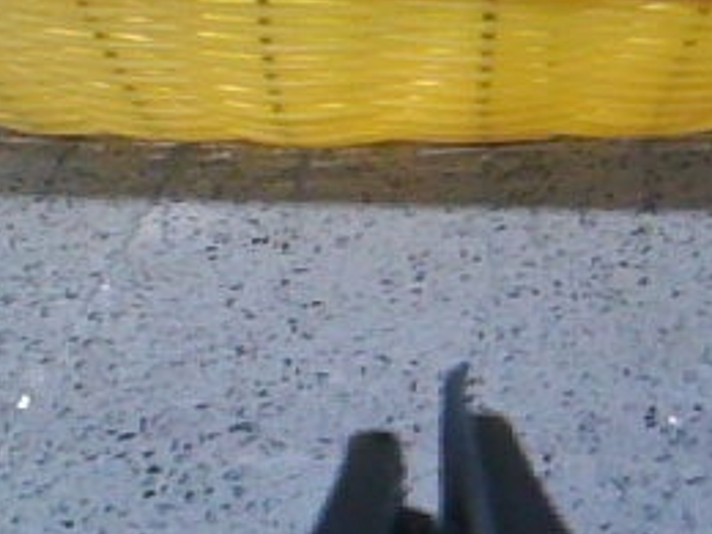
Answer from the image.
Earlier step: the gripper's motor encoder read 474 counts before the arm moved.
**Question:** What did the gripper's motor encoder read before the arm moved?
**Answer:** It read 474 counts.

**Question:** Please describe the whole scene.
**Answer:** A dark gripper reaches in from the bottom of the view over a pale, speckled surface. A yellow woven item that looks like a basket runs across the top, with a brownish shadowed strip just below it. The picture is somewhat blurry.

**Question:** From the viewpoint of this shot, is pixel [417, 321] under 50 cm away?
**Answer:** Yes

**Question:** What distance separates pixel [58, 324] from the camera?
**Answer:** 27.2 cm

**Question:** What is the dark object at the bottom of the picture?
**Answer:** The gripper's fingers

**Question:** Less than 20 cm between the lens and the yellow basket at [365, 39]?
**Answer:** No

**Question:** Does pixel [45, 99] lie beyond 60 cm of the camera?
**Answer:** No

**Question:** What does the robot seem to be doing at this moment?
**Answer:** Moving an empty gripper over a surface

